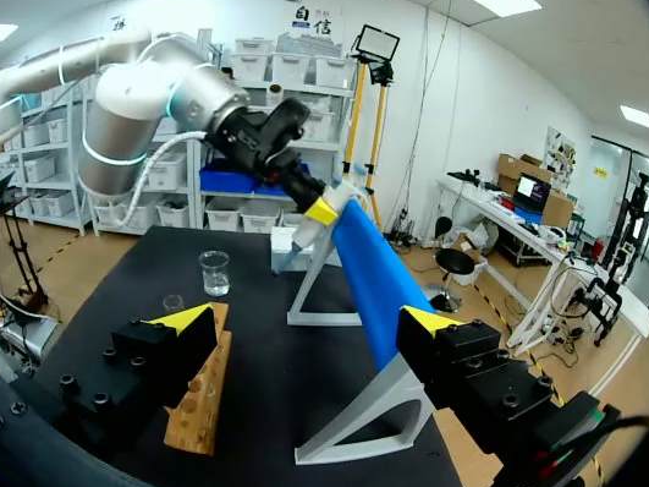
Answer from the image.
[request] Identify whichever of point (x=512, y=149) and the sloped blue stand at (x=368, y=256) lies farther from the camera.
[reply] point (x=512, y=149)
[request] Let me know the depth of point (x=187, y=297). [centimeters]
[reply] 50.4 centimeters
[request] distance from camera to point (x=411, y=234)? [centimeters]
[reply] 285.6 centimeters
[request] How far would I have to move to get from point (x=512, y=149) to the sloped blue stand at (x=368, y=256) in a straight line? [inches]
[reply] 141.7 inches
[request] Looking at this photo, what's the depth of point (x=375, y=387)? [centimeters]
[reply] 17.4 centimeters
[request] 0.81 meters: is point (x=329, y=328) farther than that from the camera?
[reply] no
